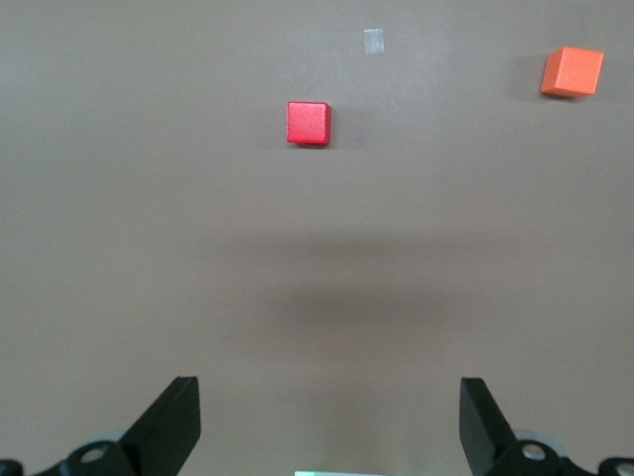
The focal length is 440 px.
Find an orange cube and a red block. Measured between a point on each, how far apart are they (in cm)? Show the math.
Orange cube: pixel (572, 66), depth ≈ 51.5 cm
Red block: pixel (307, 118), depth ≈ 53.6 cm
Gap across the image ≈ 31.8 cm
Depth gap = 53.6 - 51.5 = 2.1 cm
Straight-line distance = sqrt(gap across the image^2 + depth gap^2) = sqrt(31.8^2 + 2.1^2) = 31.9 cm
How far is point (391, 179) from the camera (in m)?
0.597
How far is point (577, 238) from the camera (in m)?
0.608
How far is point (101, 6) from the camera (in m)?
0.559
